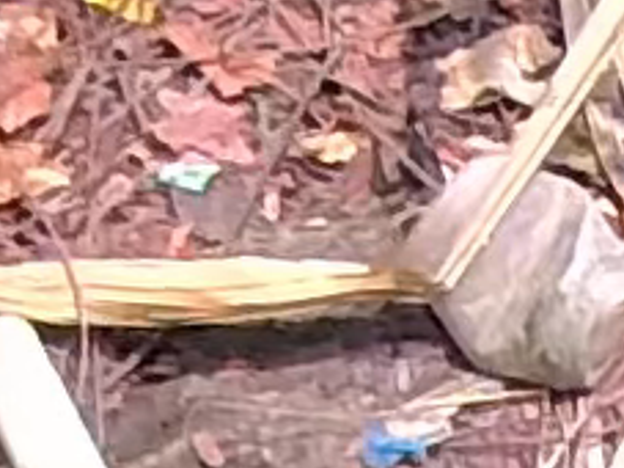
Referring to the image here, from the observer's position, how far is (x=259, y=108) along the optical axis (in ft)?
3.121

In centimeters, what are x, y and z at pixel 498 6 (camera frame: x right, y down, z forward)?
(11.7, -14.3, 100.1)

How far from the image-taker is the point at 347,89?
0.947 metres

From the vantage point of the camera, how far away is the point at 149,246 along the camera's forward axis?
2.899 ft

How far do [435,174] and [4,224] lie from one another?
234 millimetres

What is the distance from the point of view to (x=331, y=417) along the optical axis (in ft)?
2.573

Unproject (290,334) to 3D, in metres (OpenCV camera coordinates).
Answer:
(-0.011, 0.051, 0.826)

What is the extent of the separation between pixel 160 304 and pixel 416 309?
4.98 inches

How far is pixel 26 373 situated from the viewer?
2.602 feet

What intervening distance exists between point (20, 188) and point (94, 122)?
72 mm

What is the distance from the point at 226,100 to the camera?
95.9 cm

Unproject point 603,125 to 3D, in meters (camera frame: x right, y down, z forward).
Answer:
(0.163, -0.061, 0.884)

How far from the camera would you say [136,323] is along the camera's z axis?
80.8cm

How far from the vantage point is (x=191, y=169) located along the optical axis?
0.915 m

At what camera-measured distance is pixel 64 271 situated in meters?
0.822

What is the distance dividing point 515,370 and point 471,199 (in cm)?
8.6

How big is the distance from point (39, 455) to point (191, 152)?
0.768ft
